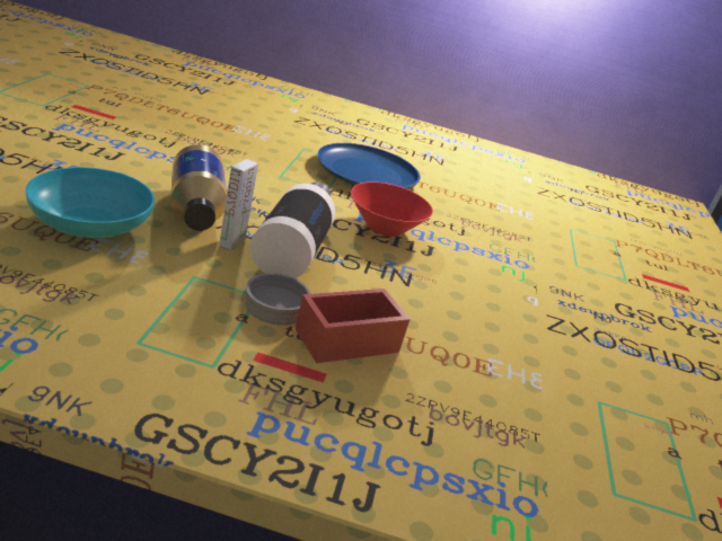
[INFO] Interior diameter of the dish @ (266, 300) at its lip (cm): 5 cm
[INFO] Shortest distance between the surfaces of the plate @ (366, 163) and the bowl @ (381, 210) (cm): 4 cm
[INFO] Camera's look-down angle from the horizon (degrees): 29 deg
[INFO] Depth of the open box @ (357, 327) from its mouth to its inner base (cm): 3 cm
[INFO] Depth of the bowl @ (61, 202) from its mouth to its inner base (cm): 3 cm
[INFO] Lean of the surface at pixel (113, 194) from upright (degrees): 49 deg
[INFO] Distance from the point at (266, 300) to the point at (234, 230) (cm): 10 cm
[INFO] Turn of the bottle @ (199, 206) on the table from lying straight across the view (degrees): 78 deg
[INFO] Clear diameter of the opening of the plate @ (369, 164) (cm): 14 cm
